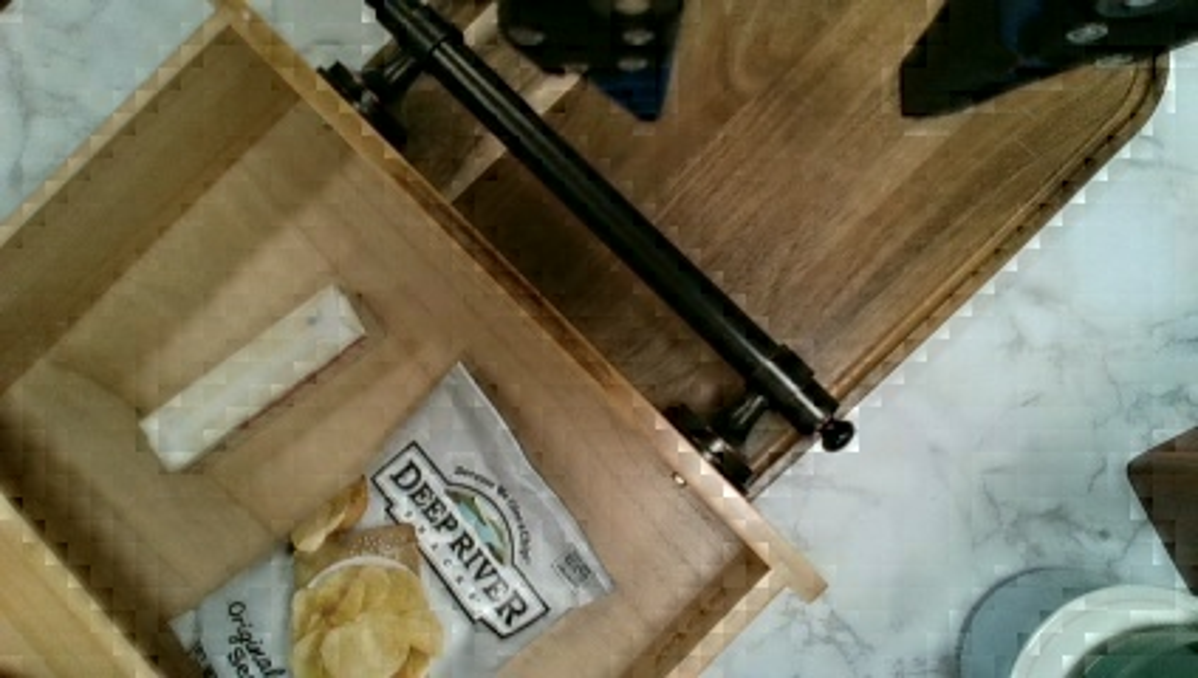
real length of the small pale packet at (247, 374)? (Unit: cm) 11.7
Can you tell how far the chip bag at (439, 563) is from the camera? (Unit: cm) 40.2
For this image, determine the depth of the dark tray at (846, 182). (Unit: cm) 45.3
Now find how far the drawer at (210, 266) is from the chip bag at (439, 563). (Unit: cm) 19.9
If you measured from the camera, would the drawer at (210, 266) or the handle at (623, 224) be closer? handle
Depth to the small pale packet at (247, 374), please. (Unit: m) 0.414
